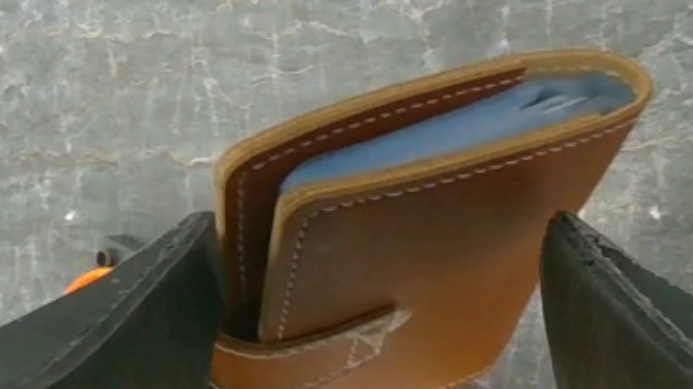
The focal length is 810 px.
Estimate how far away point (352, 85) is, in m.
0.29
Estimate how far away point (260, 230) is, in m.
0.13
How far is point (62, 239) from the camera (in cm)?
38.0
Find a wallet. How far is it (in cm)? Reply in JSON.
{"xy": [389, 200], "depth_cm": 12.5}
